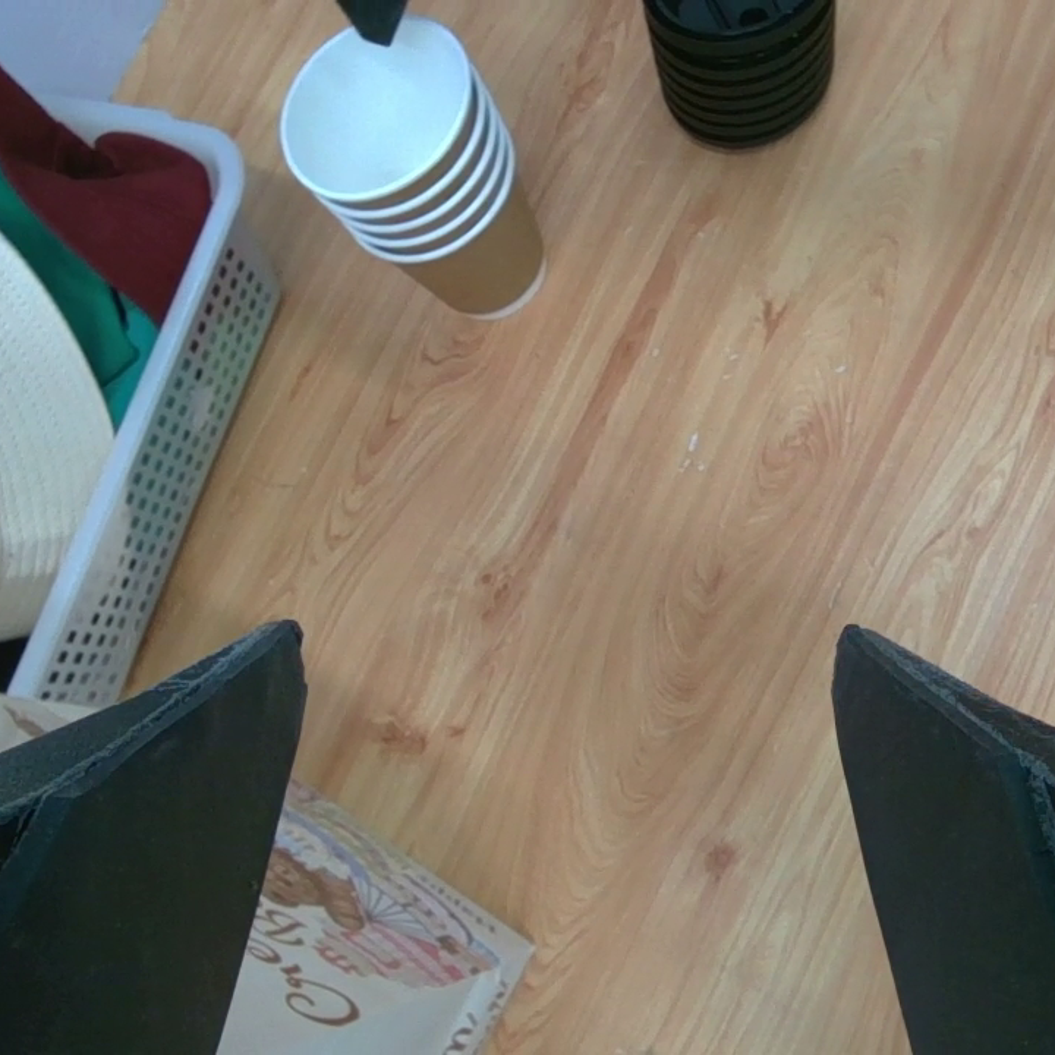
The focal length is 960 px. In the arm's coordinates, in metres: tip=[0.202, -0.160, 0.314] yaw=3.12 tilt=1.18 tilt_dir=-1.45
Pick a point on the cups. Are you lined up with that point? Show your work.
Cups: pixel (415, 166)
Where the gripper would land if it went straight down: (781, 758)
Offset right in the image: about -0.123 m
Offset up in the image: about 0.235 m
Image right, in the arm's axes = (cos(yaw), sin(yaw)) = (cos(3.12), sin(3.12)) = (-1.000, 0.022)
Image up, in the arm's axes = (-sin(yaw), cos(yaw)) = (-0.022, -1.000)
Move = offset right * image right + offset up * image up = -0.123 * (-1.000, 0.022) + 0.235 * (-0.022, -1.000) = (0.118, -0.238) m
Goal = tip + move = (0.202, -0.160) + (0.118, -0.238) = (0.320, -0.398) m
Length of the move = sqrt(0.118^2 + (-0.238)^2) = 0.266 m
Lined up (within 0.02 m)? 0.266 >= 0.02, so no
